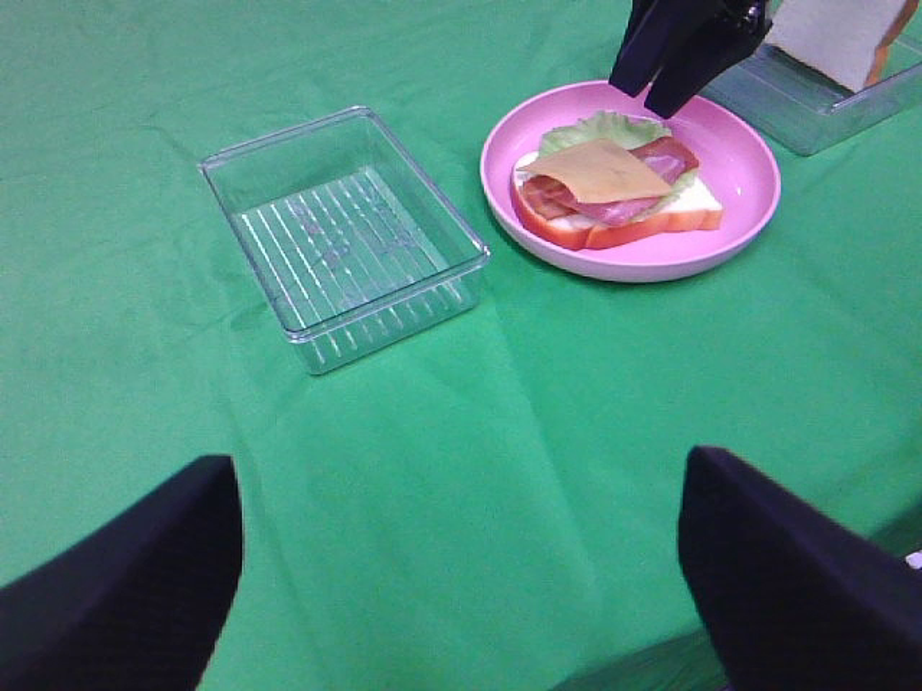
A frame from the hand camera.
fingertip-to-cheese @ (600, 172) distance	42.1 cm.
